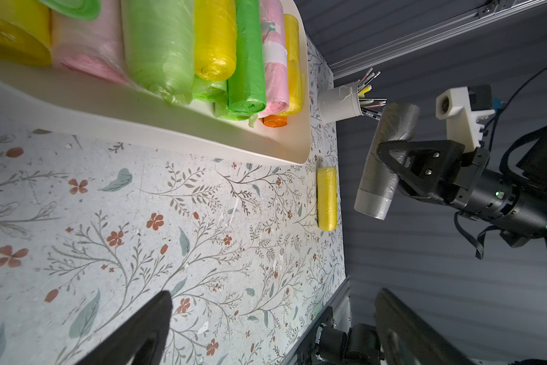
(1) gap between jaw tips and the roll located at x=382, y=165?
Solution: 23.2 cm
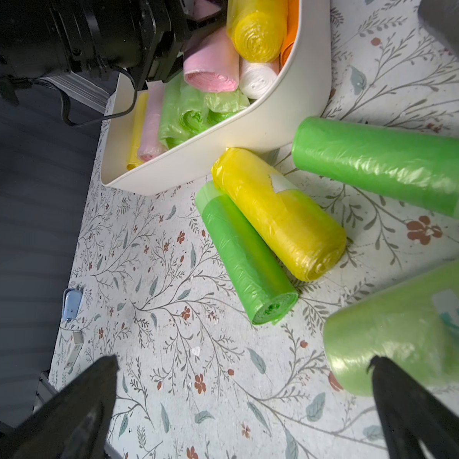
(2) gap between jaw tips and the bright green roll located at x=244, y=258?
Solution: 12.7 cm
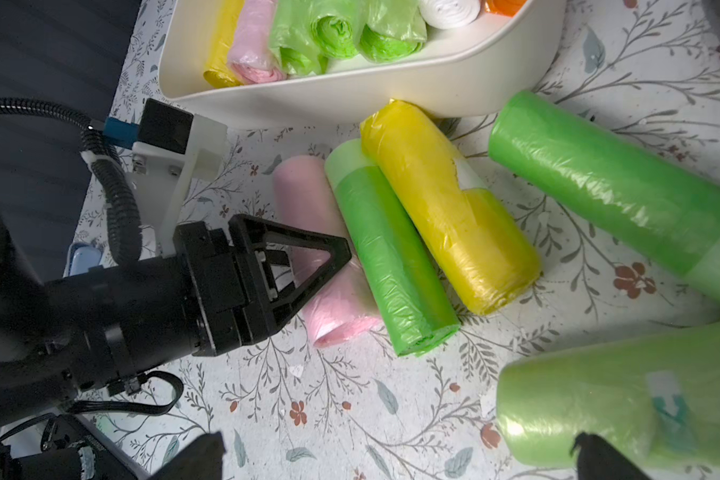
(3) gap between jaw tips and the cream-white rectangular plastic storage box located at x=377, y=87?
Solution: 20.0 cm
